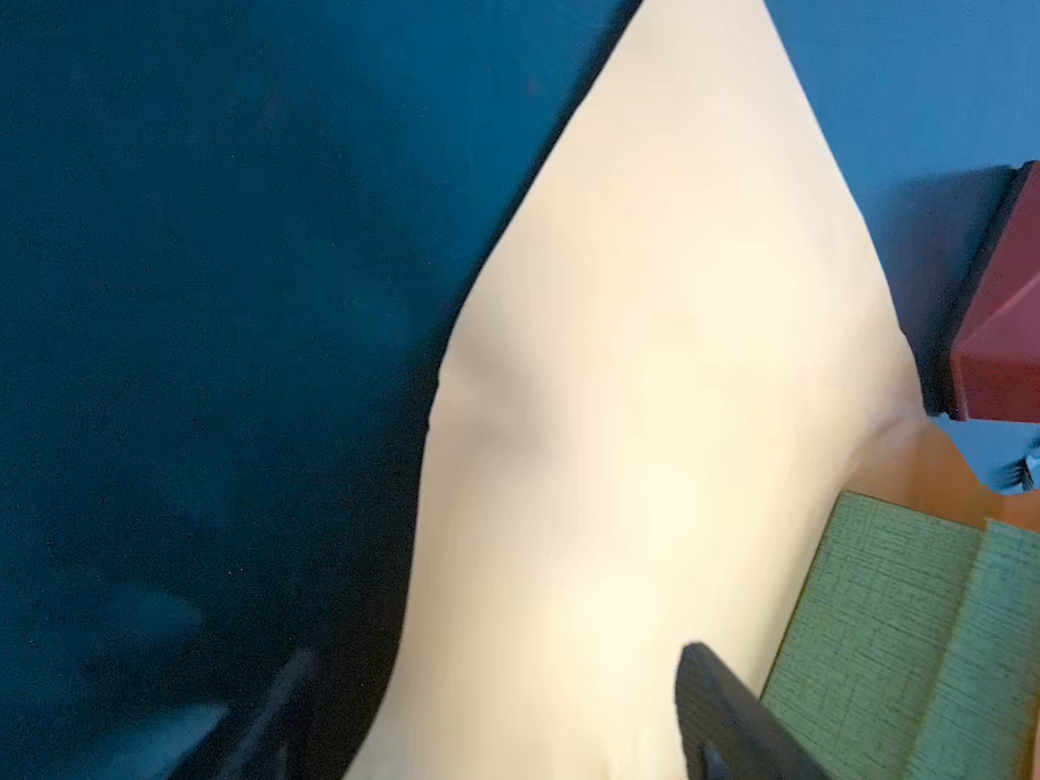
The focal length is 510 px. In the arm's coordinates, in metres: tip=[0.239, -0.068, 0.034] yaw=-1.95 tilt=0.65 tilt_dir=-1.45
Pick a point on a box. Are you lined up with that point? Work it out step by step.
Box: at (901, 661)
Where the gripper would land if lowered straight down: (421, 607)
Error right in the image ≈ 0.181 m
Error up in the image ≈ -0.062 m
Image right, in the arm's axes = (cos(yaw), sin(yaw)) = (cos(-1.95), sin(-1.95)) = (-0.370, -0.929)
Image up, in the arm's axes = (-sin(yaw), cos(yaw)) = (0.929, -0.370)
Move = error right × image right + error up × image up = 0.181 × (-0.370, -0.929) + (-0.062) × (0.929, -0.370) = (-0.125, -0.145) m
Goal = tip + move = (0.239, -0.068) + (-0.125, -0.145) = (0.114, -0.213) m
Distance to move = √((-0.125)² + (-0.145)²) = 0.191 m
Lined up (within 0.02 m)? 0.191 ≥ 0.02, so no
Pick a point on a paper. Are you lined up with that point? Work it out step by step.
Paper: at (641, 423)
Where the gripper would land if lowered straight down: (421, 607)
Error right in the image ≈ 0.071 m
Error up in the image ≈ 0.032 m
Image right, in the arm's axes = (cos(yaw), sin(yaw)) = (cos(-1.95), sin(-1.95)) = (-0.370, -0.929)
Image up, in the arm's axes = (-sin(yaw), cos(yaw)) = (0.929, -0.370)
Move = error right × image right + error up × image up = 0.071 × (-0.370, -0.929) + 0.032 × (0.929, -0.370) = (0.003, -0.078) m
Goal = tip + move = (0.239, -0.068) + (0.003, -0.078) = (0.242, -0.146) m
Distance to move = √(0.003² + (-0.078)²) = 0.078 m
Lined up (within 0.02 m)? 0.078 ≥ 0.02, so no
